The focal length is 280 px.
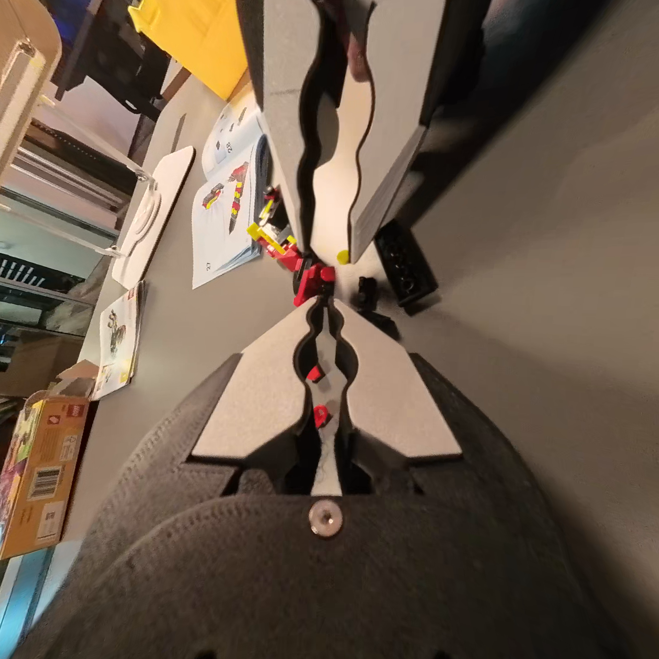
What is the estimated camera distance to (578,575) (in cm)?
7.9

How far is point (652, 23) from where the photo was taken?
0.346 feet

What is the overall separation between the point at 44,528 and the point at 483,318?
47.5cm

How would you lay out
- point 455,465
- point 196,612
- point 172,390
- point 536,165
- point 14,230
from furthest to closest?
point 14,230 → point 172,390 → point 536,165 → point 455,465 → point 196,612

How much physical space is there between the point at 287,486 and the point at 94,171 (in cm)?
293.6

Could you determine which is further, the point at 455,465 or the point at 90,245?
the point at 90,245

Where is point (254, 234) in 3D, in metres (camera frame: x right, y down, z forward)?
(-0.050, -0.063, 0.183)

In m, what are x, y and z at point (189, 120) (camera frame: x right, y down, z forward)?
(-0.229, -0.343, 0.455)

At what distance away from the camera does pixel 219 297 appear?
0.811 ft

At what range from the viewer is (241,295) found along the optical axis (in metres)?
0.23

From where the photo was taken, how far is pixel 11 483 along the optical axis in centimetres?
31.8

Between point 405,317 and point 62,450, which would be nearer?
point 405,317

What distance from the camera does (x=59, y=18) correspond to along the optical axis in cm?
149.5

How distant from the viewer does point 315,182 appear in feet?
0.68

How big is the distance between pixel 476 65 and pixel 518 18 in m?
0.03

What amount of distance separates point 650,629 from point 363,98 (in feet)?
0.92

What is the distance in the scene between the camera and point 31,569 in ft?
1.11

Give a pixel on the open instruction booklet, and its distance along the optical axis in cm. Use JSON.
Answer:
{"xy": [228, 199], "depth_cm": 26.0}
